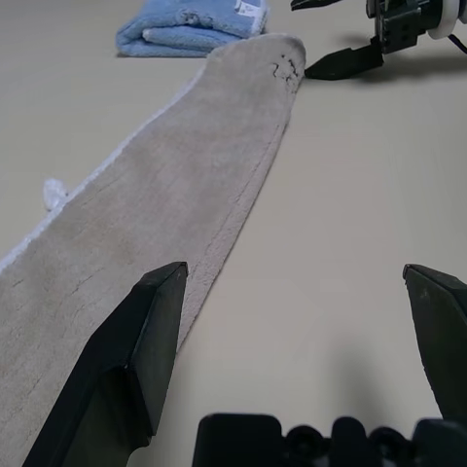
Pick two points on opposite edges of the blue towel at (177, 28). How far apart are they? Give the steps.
Actual size ≈ 18.1 cm
Edge pixels: (120, 28), (264, 28)
Size in the image = 264 − 120 = 144 px
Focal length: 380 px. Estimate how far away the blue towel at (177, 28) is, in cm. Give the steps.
Depth = focal length × actual size ÷ size in the image = 380 × 18.1 ÷ 144 = 47.8 cm
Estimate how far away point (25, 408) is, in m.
0.16
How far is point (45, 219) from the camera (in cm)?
23.9
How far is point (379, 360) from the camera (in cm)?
17.6
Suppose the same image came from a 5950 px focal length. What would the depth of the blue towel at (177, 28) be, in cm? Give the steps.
Depth = focal length × actual size ÷ size in the image = 5950 × 18.1 ÷ 144 = 747.9 cm
